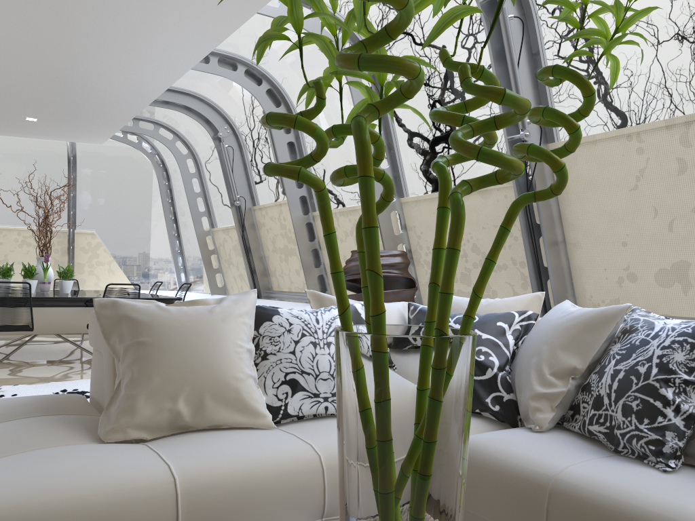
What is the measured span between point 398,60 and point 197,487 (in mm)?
1353

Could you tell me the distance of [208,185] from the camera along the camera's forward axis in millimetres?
9006

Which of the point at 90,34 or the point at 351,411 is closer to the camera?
the point at 351,411

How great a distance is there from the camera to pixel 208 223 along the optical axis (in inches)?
361

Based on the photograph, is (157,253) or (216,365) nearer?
(216,365)

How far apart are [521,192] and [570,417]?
6.68 feet

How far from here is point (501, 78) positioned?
151 inches

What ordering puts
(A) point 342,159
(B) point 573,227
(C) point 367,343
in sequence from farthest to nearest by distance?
(A) point 342,159
(B) point 573,227
(C) point 367,343

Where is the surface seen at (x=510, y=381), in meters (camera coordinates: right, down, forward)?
(0.64, 0.48, 2.38)

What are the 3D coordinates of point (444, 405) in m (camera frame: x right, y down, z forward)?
(0.12, 0.19, 0.77)

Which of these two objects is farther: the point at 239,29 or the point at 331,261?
the point at 239,29

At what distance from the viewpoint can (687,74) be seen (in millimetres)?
3167

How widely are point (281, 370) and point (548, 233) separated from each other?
2371mm

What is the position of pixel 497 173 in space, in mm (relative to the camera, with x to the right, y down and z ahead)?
(200, -116, 801)

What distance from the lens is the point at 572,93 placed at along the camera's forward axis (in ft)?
12.3

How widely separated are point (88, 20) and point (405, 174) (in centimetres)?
276

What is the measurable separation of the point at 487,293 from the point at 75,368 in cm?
438

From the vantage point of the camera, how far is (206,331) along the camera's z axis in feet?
6.97

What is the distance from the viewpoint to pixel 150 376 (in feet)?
6.57

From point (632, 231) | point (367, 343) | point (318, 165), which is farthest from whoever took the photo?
point (318, 165)

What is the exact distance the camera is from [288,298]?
24.2ft

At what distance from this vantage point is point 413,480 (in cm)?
76

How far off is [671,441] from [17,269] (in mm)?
10426
